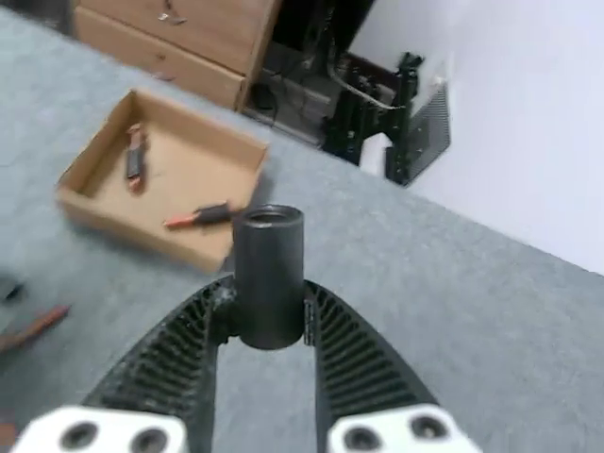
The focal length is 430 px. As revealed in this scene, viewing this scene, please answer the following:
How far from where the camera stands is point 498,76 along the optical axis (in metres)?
0.92

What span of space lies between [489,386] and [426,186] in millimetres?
669

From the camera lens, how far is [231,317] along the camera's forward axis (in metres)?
0.12

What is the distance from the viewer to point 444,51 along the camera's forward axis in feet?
4.11

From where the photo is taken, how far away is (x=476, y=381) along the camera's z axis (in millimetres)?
436

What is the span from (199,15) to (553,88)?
0.76 metres

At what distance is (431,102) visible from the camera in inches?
46.41

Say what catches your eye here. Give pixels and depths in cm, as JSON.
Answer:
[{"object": "black sleeve", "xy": [269, 269], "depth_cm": 11.6}]

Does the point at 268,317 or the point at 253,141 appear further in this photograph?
the point at 253,141

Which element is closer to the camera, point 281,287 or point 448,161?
point 281,287

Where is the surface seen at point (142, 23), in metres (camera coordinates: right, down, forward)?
(-0.379, -0.481, 1.048)

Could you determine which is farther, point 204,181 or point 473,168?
point 473,168

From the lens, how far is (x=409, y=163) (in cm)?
118.0

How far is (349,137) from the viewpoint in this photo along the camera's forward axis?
130.9cm

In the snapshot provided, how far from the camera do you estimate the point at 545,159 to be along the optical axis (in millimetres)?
697

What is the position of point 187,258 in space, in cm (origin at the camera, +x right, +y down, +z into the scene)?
(-10.3, 3.5, 39.9)

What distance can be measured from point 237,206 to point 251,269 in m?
0.32

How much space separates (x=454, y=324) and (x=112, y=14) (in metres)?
1.05
